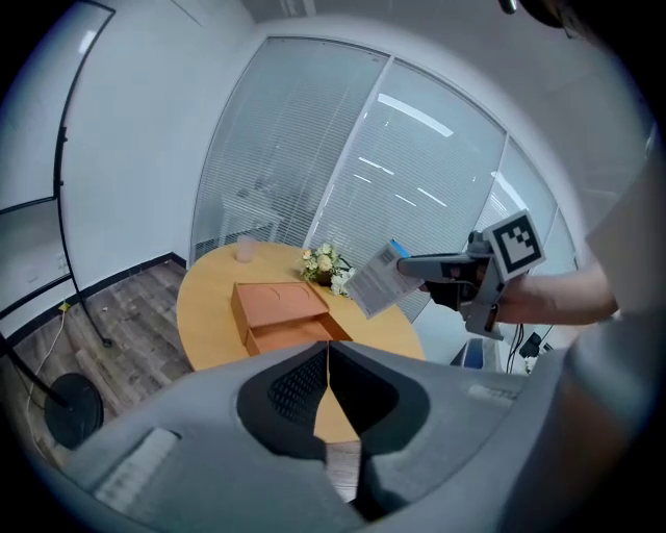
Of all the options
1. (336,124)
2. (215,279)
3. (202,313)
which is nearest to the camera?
(202,313)

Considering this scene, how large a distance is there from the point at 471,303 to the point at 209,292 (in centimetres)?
60.0

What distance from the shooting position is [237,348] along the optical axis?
30.3cm

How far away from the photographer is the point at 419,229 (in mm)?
1056

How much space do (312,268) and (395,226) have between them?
0.749m

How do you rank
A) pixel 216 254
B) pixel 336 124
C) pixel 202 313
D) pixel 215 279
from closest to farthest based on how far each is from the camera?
pixel 202 313, pixel 215 279, pixel 216 254, pixel 336 124

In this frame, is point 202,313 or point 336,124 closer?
point 202,313

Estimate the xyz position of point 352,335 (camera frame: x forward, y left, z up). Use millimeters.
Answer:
(519, -70, -249)

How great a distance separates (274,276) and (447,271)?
1.978ft

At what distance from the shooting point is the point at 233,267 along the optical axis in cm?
55.8

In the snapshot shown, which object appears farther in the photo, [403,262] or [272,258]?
[272,258]

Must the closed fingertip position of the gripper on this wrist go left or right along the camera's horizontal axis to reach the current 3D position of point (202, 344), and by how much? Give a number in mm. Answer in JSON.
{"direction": "left", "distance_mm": 290}

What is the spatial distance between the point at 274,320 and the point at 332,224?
886 millimetres

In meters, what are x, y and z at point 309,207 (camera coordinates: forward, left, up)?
(1.090, 0.163, 0.414)

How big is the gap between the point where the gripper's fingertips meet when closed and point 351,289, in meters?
0.196

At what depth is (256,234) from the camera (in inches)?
47.26

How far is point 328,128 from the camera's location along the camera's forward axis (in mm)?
894

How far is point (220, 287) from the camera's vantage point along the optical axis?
43.4 cm

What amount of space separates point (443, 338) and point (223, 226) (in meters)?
2.365

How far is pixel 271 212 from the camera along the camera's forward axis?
44.54 inches

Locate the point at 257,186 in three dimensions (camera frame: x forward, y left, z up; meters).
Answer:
(1.074, 0.577, 0.604)

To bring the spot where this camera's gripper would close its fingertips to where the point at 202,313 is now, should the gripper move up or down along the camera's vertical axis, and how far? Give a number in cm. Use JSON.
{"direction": "down", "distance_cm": 7.2}

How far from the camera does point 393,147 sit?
89.2 cm

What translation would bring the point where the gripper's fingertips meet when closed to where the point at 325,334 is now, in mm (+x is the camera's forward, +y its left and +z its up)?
(351, 29, -164)

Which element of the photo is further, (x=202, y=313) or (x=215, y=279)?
(x=215, y=279)

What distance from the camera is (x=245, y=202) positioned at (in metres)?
1.122

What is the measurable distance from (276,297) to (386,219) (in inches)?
36.93
